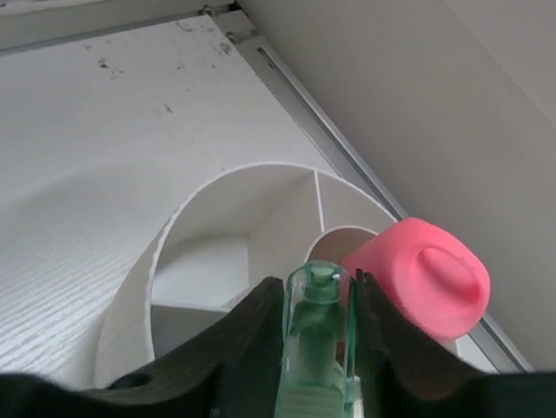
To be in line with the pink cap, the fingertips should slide three centimetres right.
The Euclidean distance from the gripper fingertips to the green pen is four centimetres.
